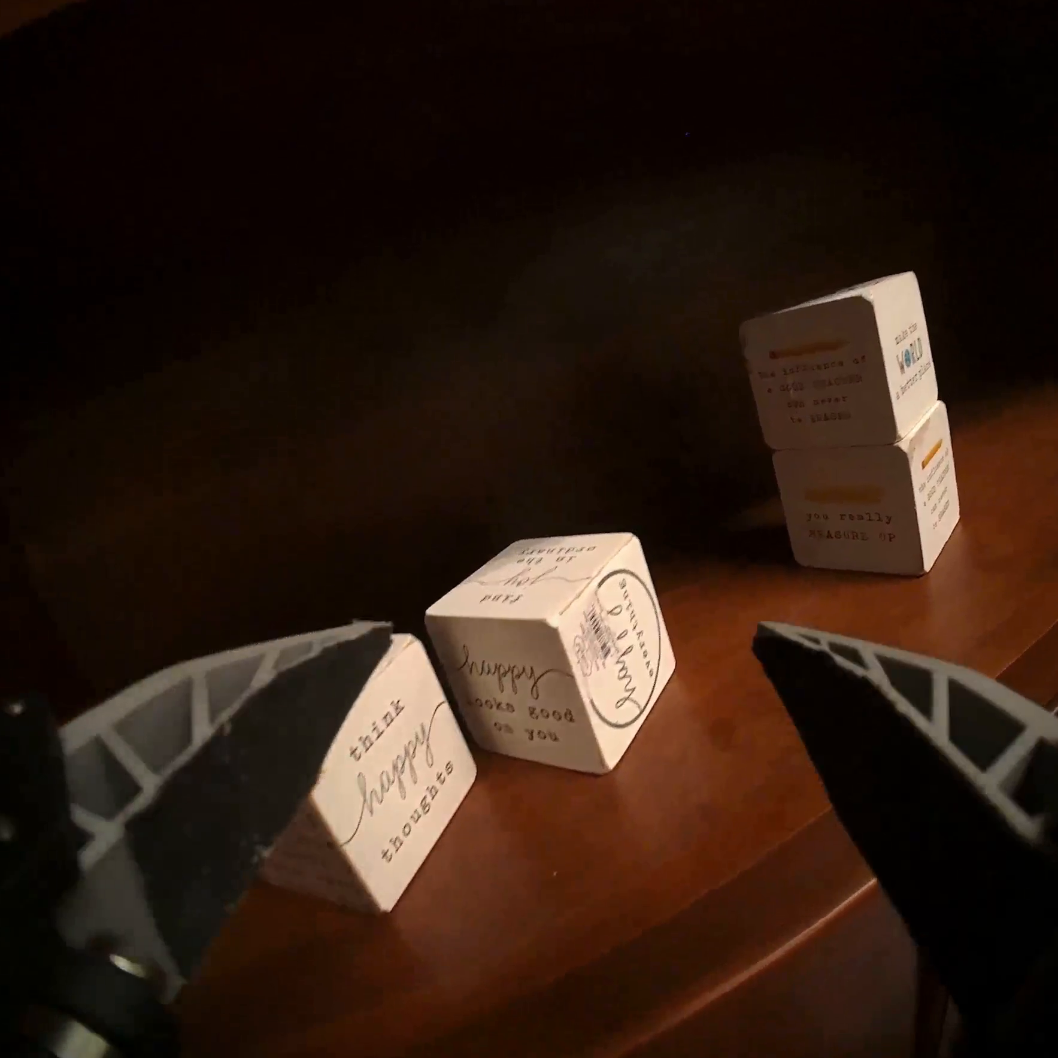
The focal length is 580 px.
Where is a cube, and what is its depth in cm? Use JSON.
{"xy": [551, 644], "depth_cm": 22.0}
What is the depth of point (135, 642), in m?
0.361
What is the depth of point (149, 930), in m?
0.051
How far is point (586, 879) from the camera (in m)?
0.185
